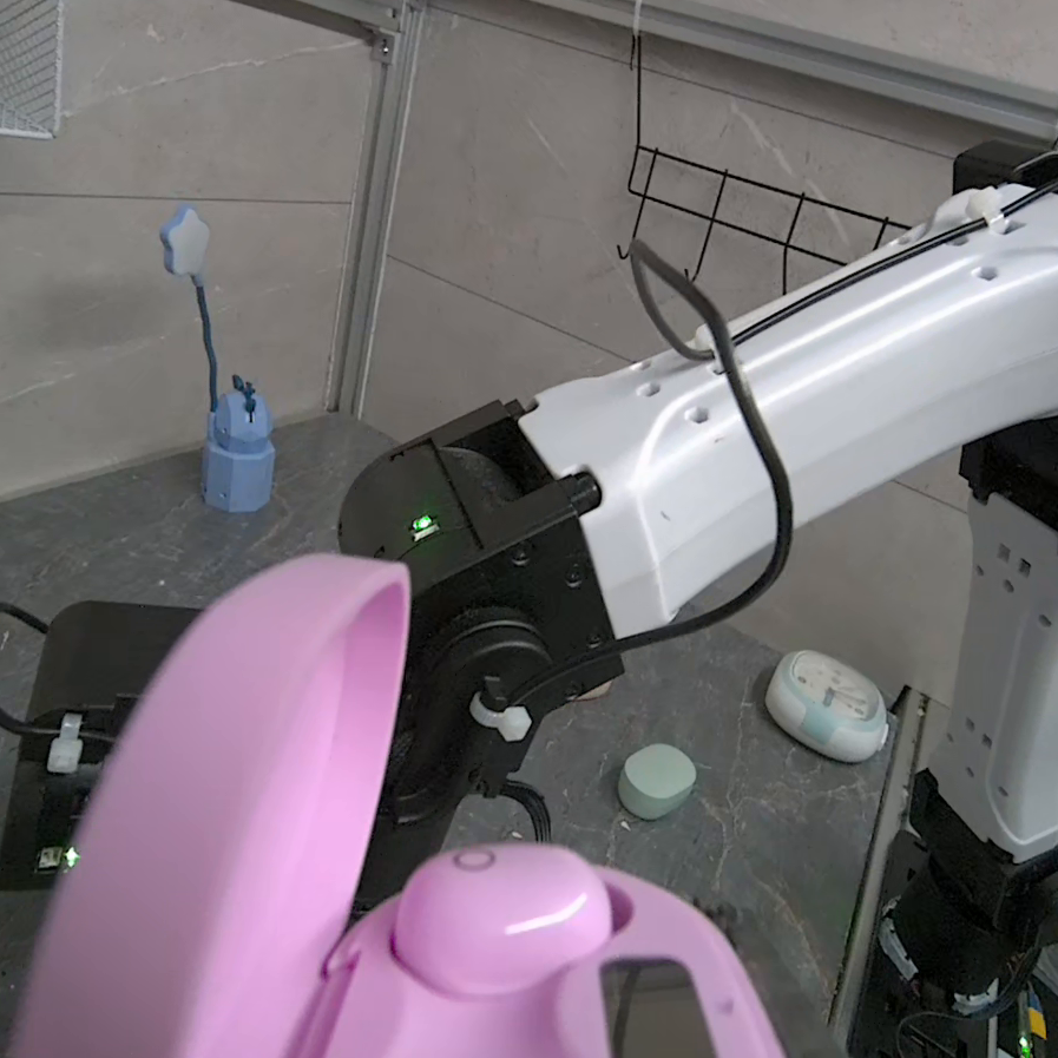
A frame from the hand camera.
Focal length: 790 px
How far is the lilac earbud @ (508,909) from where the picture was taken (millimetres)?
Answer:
74 millimetres.
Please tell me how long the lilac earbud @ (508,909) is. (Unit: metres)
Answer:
0.021 metres.
